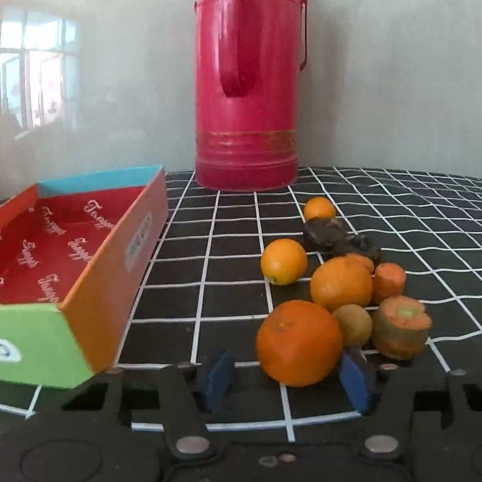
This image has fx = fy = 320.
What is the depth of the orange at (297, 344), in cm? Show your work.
True span: about 4.1 cm
Edges: (279, 382), (317, 306)
Apparent span = sqrt((317 - 279)^2 + (382 - 306)^2) = 85 px
Distance from the camera = focal length * true span / apparent span = 320 * 4.1 / 85 = 15.4 cm
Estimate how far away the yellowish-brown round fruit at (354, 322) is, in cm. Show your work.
True span: about 2.4 cm
Edges: (347, 304), (363, 344)
Apparent span = sqrt((363 - 347)^2 + (344 - 304)^2) = 43 px
Distance from the camera = focal length * true span / apparent span = 320 * 2.4 / 43 = 17.9 cm
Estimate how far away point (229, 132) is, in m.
0.374
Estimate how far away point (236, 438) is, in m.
0.130
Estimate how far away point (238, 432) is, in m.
0.133
